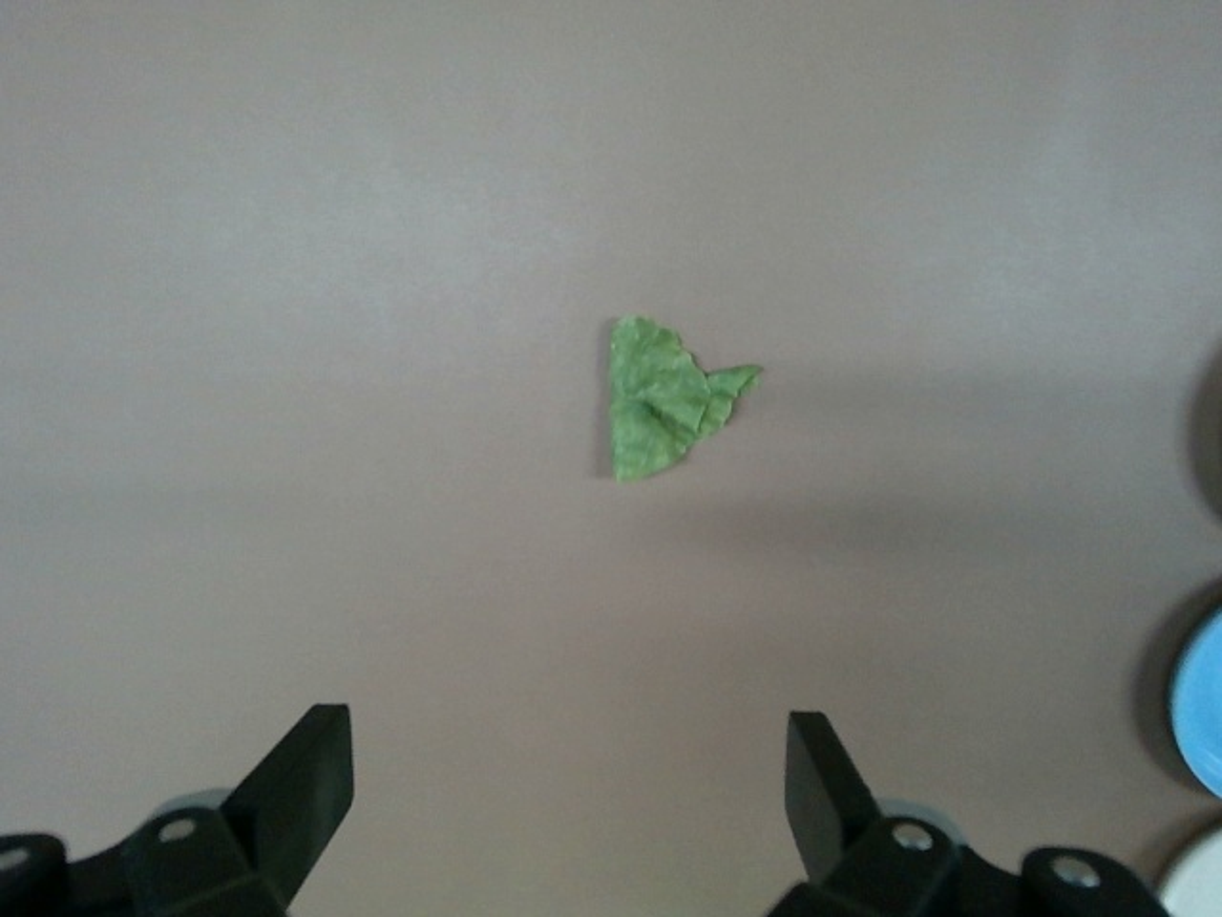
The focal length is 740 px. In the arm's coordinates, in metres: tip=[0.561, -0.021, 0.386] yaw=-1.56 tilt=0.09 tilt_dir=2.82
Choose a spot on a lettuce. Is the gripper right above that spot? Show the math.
Lettuce: pixel (669, 396)
Where the gripper would land: (618, 463)
Offset right in the picture ≈ 0.037 m
Offset up in the picture ≈ 0.049 m
Picture right, in the arm's axes = (cos(yaw), sin(yaw)) = (cos(-1.56), sin(-1.56)) = (0.011, -1.000)
Picture up, in the arm's axes = (-sin(yaw), cos(yaw)) = (1.000, 0.011)
Move = offset right × picture right + offset up × picture up = 0.037 × (0.011, -1.000) + 0.049 × (1.000, 0.011) = (0.049, -0.036) m
Goal = tip + move = (0.561, -0.021) + (0.049, -0.036) = (0.610, -0.057) m
Length of the move = √(0.049² + (-0.036)²) = 0.061 m
Lined up (within 0.02 m)? 0.061 ≥ 0.02, so no
